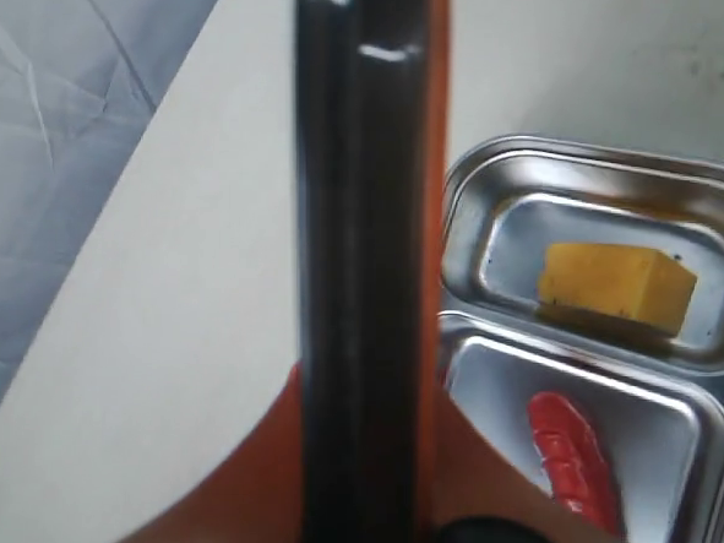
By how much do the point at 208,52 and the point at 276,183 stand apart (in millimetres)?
132

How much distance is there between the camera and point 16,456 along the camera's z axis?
1.600 ft

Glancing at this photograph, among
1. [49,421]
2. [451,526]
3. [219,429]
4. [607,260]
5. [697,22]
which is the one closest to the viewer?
[451,526]

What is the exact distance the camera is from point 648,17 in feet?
1.067

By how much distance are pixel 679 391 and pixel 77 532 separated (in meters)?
0.410

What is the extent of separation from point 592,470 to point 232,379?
0.750 ft

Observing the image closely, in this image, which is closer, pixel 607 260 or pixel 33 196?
pixel 607 260

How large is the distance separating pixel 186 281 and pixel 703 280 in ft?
1.060

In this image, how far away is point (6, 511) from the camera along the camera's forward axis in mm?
485

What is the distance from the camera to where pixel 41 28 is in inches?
16.84

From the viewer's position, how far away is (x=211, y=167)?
441 mm

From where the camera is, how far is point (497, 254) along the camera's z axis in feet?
1.113

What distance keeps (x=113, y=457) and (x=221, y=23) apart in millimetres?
333

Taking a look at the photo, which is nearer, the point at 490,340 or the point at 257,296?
the point at 490,340

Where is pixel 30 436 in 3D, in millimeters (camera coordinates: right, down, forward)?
(-261, 130, 484)

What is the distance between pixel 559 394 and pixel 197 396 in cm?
23.8

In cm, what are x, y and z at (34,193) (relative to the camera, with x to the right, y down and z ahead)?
(-26.5, -6.4, 48.7)

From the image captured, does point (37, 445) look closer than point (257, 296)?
No

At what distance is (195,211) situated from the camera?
44.2 centimetres

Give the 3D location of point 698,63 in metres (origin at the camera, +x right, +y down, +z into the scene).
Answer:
(0.173, -0.107, 0.311)

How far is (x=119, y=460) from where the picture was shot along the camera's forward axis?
17.35 inches

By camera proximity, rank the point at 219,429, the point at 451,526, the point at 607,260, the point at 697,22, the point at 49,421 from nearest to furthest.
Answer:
the point at 451,526, the point at 607,260, the point at 697,22, the point at 219,429, the point at 49,421

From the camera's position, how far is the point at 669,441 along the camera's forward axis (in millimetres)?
292
